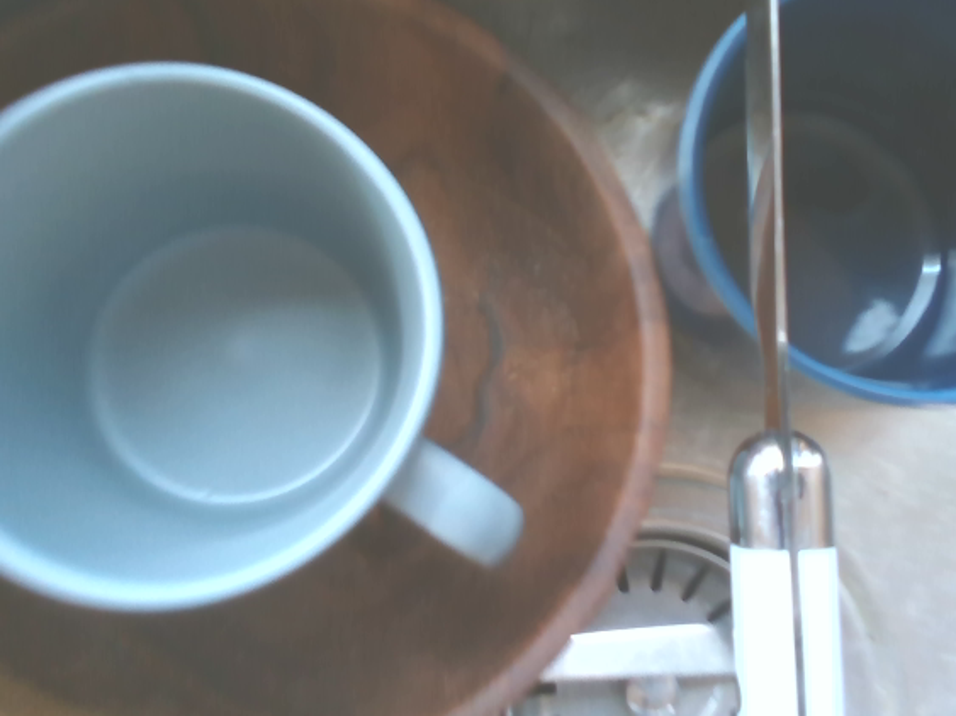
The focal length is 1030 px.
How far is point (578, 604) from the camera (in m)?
0.222
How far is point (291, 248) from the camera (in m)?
0.267
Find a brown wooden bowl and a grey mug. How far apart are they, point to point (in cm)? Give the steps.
Brown wooden bowl: at (545, 292), depth ≈ 25.8 cm
Grey mug: at (206, 324), depth ≈ 26.5 cm
Difference in the image plane ≈ 8.7 cm
Depth difference = 26.5 − 25.8 = 0.7 cm
Total distance = √(difference in the image plane² + depth difference²) = √(8.7² + 0.7²) = 8.7 cm
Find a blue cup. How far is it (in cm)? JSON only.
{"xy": [882, 189], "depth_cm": 28.9}
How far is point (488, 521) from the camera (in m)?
0.188
